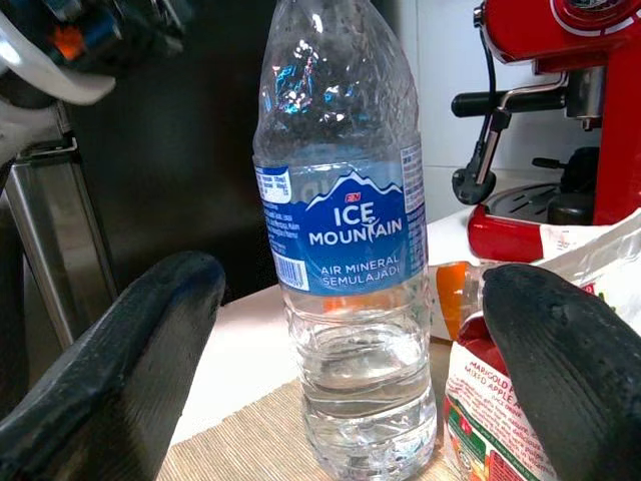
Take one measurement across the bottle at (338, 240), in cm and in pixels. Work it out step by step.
Real size ≈ 5.6 cm
Opposite edges: (271, 245), (425, 234)
Apparent size = √((425 - 271)² + (245 - 234)²) = 154 px
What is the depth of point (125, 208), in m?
0.425
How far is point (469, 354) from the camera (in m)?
0.148
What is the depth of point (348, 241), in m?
0.131
